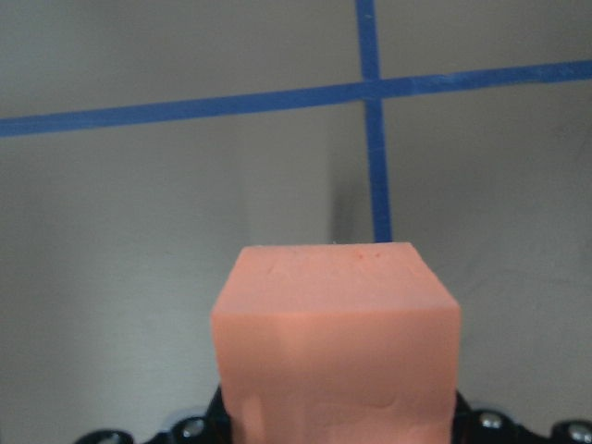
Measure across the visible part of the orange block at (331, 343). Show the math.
Actual span ≈ 5.9 cm
Edges: (214, 343), (458, 343)
Span in the image = 458 - 214 = 244 px
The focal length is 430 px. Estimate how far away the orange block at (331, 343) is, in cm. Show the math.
Depth = focal length · actual span / span in the image = 430 · 5.9 / 244 = 10.4 cm
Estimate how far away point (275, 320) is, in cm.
9.6
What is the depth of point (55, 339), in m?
0.250
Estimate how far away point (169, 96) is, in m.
0.233
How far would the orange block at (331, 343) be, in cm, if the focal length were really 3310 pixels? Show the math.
Depth = focal length · actual span / span in the image = 3310 · 5.9 / 244 = 80.0 cm
